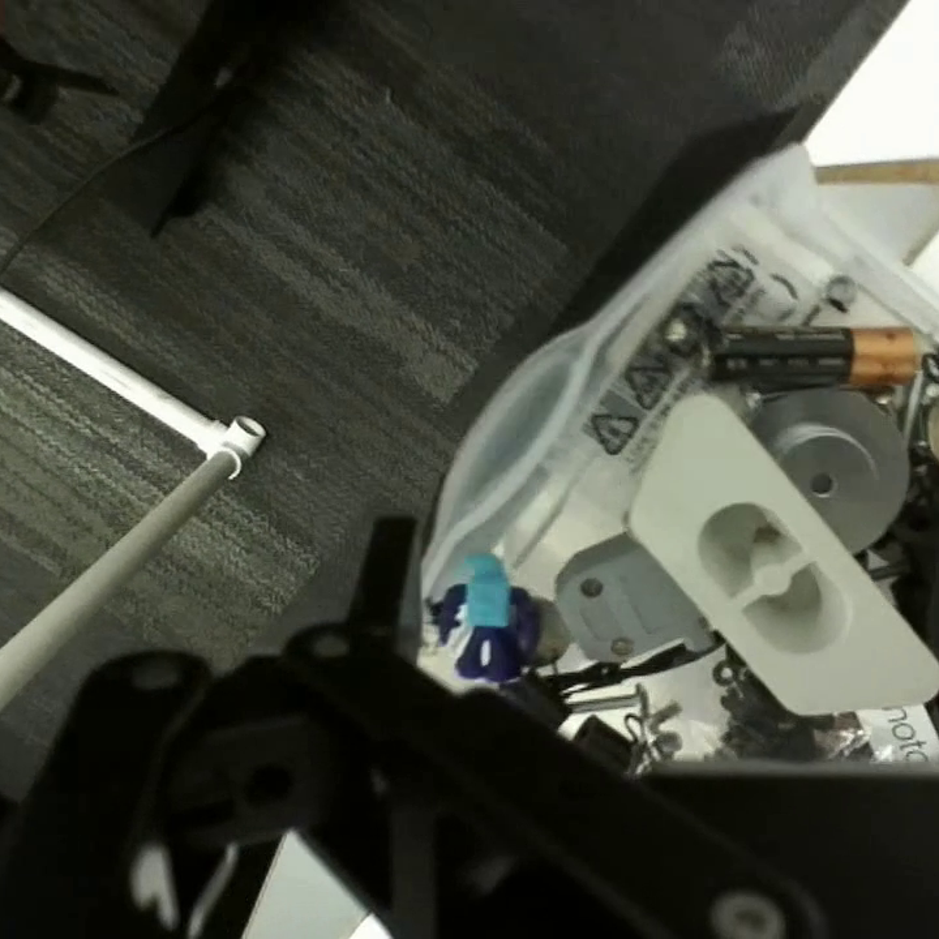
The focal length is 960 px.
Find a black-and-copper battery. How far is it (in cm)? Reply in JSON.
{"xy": [771, 360], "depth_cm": 22.0}
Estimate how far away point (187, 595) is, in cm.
125.8
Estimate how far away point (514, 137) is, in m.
1.07
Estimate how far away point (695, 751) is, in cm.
26.2
